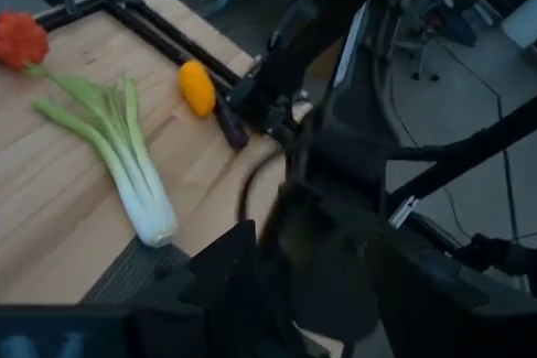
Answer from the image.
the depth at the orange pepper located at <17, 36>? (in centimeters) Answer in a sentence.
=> Relative to the camera, the orange pepper located at <17, 36> sits at a depth of 51.4 cm.
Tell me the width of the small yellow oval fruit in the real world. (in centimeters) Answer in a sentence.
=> The breadth of the small yellow oval fruit is about 5.9 cm.
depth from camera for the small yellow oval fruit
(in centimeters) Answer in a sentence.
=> The small yellow oval fruit sits 67.7 cm from the camera.
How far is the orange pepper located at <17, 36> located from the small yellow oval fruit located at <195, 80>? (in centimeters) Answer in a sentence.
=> Measured point to point, the orange pepper located at <17, 36> and the small yellow oval fruit located at <195, 80> are 27.7 cm apart.
